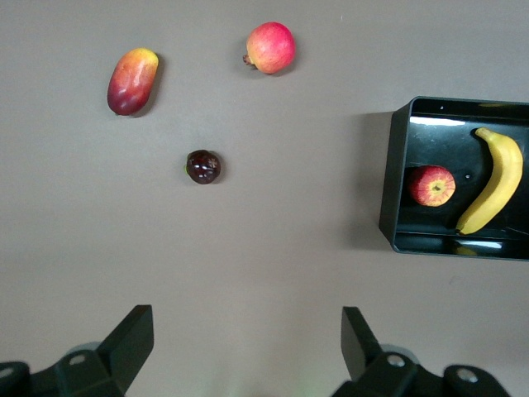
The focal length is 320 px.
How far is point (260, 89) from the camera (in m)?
0.573
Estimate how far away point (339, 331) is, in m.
0.645
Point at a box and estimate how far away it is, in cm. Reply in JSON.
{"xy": [389, 183], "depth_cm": 55.6}
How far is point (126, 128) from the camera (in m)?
0.595
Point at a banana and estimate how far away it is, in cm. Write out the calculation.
Location: (493, 177)
Endpoints: (484, 226), (502, 135)
Apparent size = sqrt((502 - 484)^2 + (226 - 135)^2) = 93 px
Physical size: about 15.9 cm
Depth = focal length * physical size / apparent size = 320 * 15.9 / 93 = 54.7 cm
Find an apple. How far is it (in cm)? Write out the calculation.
Location: (432, 186)
Endpoints: (431, 165), (431, 206)
Apparent size = 206 - 165 = 41 px
Physical size: about 6.8 cm
Depth = focal length * physical size / apparent size = 320 * 6.8 / 41 = 53.1 cm
